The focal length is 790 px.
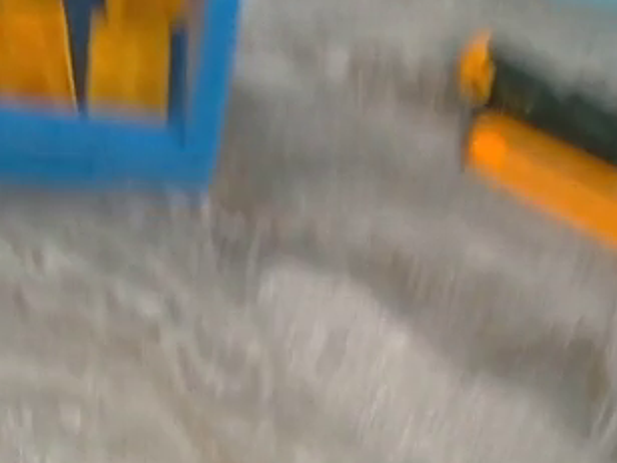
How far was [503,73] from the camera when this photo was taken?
0.367m

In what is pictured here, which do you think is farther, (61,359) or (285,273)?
(285,273)

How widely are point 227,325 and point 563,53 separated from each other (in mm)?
232

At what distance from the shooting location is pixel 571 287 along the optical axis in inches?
14.49

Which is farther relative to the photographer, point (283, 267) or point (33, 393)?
point (283, 267)

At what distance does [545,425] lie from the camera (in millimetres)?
341

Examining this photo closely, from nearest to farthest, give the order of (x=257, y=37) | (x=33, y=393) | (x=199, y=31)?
(x=199, y=31) → (x=33, y=393) → (x=257, y=37)

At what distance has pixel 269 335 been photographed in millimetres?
325

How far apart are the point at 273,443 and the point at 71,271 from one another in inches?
4.18

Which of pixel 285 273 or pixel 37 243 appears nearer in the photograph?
pixel 37 243

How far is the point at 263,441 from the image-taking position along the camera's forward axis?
0.309 metres

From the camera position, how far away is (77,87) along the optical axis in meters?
0.324

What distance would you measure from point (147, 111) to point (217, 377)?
4.39 inches

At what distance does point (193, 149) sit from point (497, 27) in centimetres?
20.4

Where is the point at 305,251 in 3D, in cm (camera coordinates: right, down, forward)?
(-0.1, 0.9, 34.2)

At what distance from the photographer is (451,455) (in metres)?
0.326

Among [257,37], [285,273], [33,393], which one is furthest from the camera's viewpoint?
[257,37]

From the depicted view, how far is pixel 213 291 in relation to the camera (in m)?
0.325

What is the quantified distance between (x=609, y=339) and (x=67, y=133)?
256 millimetres

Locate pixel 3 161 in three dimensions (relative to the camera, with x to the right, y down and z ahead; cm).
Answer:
(-11.2, -2.5, 29.0)

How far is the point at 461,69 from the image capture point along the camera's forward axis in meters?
0.379

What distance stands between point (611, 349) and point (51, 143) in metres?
0.261

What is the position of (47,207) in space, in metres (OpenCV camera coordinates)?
(-0.106, -0.009, 0.321)
